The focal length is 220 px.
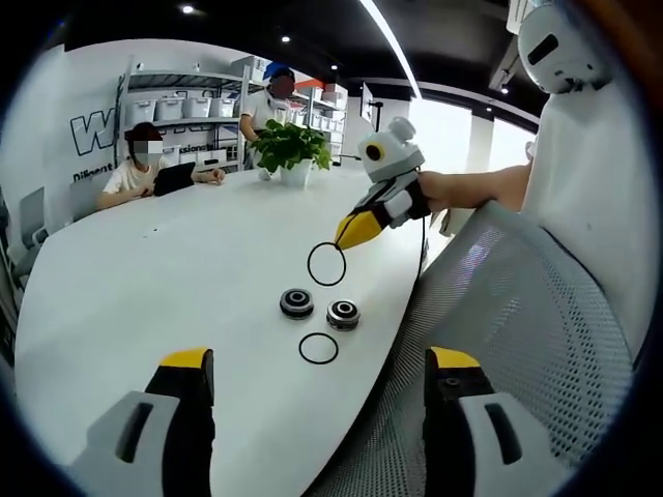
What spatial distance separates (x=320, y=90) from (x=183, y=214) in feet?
13.417

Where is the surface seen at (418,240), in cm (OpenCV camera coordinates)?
(23.2, -2.6, 52.6)

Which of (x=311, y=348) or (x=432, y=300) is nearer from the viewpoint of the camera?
(x=311, y=348)

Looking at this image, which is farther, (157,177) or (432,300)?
(157,177)

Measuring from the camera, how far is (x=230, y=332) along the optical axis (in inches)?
9.09

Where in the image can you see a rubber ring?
(309,265)

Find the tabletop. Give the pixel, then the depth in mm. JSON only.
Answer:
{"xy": [156, 269], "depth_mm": 311}

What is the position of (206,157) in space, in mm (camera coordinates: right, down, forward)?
(-1482, -1147, 2228)

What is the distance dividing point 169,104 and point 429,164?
17.605ft

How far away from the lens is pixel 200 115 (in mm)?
1697

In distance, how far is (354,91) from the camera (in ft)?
15.587

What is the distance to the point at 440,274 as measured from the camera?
0.313 m

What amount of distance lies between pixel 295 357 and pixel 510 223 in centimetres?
30.3

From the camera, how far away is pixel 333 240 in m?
0.482

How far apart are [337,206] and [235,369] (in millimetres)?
605

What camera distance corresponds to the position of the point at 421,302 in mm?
324

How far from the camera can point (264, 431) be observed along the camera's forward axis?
13.6 centimetres

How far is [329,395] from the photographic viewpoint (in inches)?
7.03

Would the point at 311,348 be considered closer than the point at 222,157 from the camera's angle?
Yes
